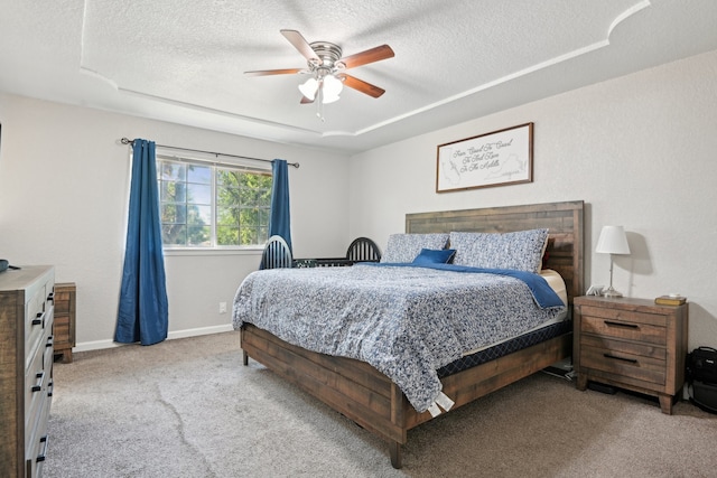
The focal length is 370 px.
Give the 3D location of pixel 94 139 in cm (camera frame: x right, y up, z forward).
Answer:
(-262, 99, 366)

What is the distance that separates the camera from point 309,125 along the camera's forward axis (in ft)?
14.1

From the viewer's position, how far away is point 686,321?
2516 millimetres

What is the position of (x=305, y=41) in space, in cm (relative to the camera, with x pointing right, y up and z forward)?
(-31, 114, 213)

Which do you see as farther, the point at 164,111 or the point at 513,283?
the point at 164,111

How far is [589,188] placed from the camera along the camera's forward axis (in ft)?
10.1

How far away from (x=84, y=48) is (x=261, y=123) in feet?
5.78

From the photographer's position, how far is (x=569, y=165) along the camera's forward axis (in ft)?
10.5

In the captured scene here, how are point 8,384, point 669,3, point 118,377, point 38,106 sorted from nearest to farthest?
point 8,384
point 669,3
point 118,377
point 38,106

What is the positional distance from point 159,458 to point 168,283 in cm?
260

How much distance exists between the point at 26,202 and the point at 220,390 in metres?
2.58

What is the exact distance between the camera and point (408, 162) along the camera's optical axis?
472 centimetres

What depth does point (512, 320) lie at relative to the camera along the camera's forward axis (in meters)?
2.30

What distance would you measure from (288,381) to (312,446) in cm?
73

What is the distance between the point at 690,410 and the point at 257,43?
373 centimetres

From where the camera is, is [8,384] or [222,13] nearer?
[8,384]

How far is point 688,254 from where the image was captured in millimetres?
2557

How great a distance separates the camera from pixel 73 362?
3.24m

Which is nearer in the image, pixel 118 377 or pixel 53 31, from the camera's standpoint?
pixel 53 31

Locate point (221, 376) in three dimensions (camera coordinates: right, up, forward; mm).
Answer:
(-1078, -1083, 2896)

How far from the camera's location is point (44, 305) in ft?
5.41

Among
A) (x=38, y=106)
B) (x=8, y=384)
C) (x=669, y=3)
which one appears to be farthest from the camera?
(x=38, y=106)

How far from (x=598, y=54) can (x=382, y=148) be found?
2.88 meters
